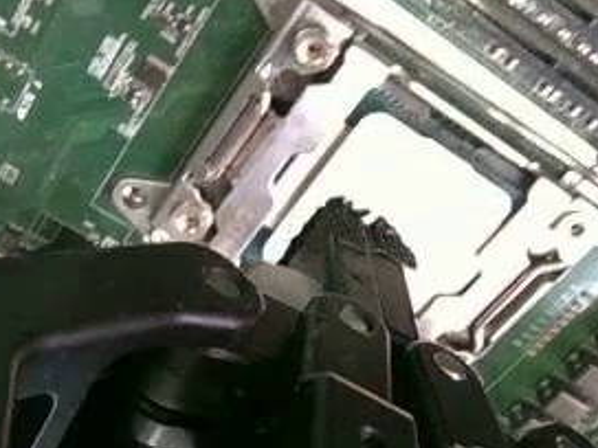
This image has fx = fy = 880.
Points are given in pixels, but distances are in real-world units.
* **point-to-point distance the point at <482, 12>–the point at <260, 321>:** 8.6 centimetres
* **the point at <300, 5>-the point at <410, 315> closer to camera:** the point at <410, 315>
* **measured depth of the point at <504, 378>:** 21.6 centimetres
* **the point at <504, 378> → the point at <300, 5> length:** 10.6 centimetres
